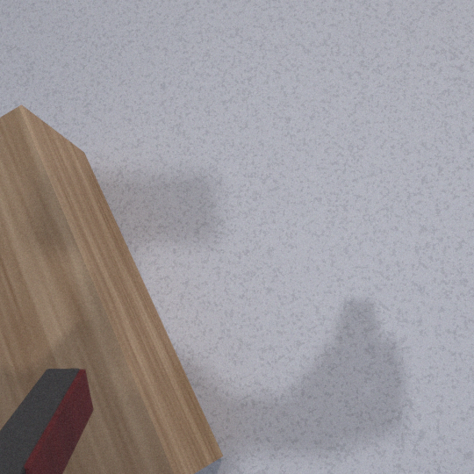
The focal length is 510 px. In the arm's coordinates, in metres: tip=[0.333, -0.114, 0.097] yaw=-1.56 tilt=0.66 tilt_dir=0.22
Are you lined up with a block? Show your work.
Block: pixel (68, 303)
Spot straight below the gripper: (319, 378)
Gap right in the image ≈ -0.079 m
Gap up in the image ≈ 0.026 m
Image right, in the arm's axes = (cos(yaw), sin(yaw)) = (cos(-1.56), sin(-1.56)) = (0.011, -1.000)
Image up, in the arm's axes = (-sin(yaw), cos(yaw)) = (1.000, 0.011)
Move = gap right × image right + gap up × image up = -0.079 × (0.011, -1.000) + 0.026 × (1.000, 0.011) = (0.025, 0.079) m
Target = tip + move = (0.333, -0.114) + (0.025, 0.079) = (0.358, -0.035) m
Length of the move = √(0.025² + 0.079²) = 0.083 m
Lined up (within 0.02 m)? 0.083 ≥ 0.02, so no
